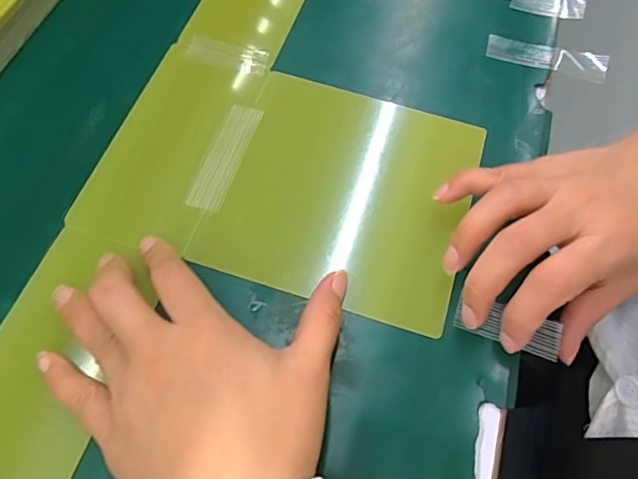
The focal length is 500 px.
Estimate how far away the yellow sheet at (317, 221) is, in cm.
29.3
